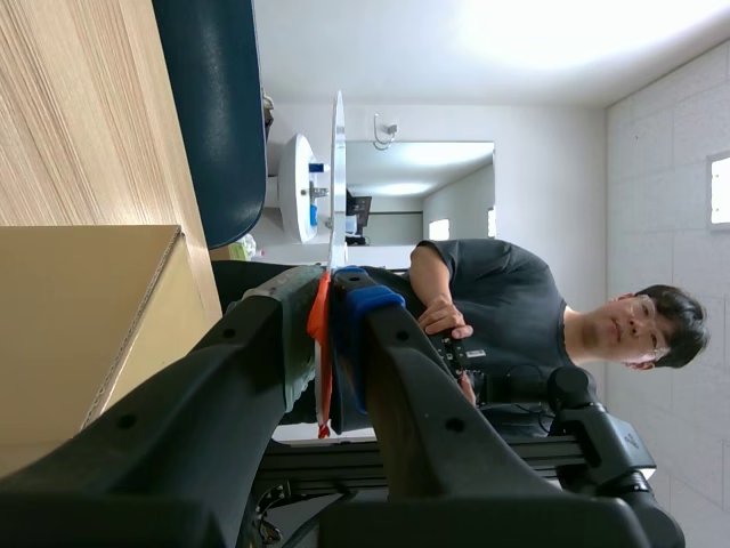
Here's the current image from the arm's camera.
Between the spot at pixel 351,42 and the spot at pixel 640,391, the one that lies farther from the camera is the spot at pixel 640,391.
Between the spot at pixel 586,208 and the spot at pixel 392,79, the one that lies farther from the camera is the spot at pixel 586,208.
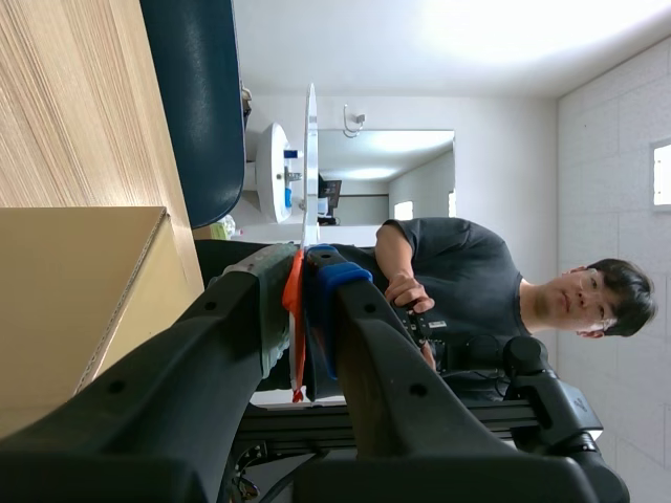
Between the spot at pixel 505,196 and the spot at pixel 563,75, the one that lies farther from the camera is the spot at pixel 505,196.
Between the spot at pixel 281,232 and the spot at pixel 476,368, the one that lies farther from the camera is the spot at pixel 281,232.
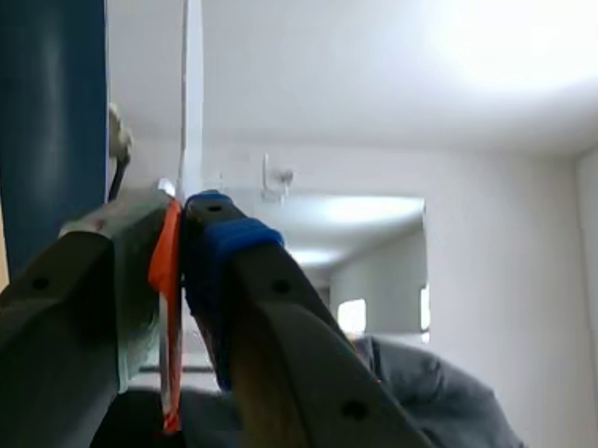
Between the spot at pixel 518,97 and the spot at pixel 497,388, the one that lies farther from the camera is the spot at pixel 497,388.
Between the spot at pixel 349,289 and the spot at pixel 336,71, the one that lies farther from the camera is the spot at pixel 349,289.
